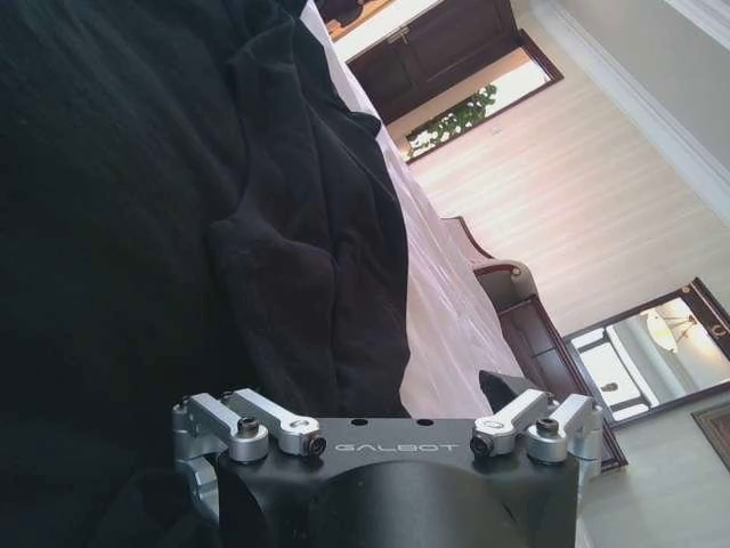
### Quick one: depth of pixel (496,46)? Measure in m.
roughly 4.831 m

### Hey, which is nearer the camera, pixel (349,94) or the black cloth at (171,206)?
the black cloth at (171,206)

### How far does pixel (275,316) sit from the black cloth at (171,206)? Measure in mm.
roughly 67 mm

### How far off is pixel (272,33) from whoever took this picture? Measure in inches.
roughly 14.0 in

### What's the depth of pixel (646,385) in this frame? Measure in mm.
roughly 2974 mm

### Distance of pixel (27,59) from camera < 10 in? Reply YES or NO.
YES

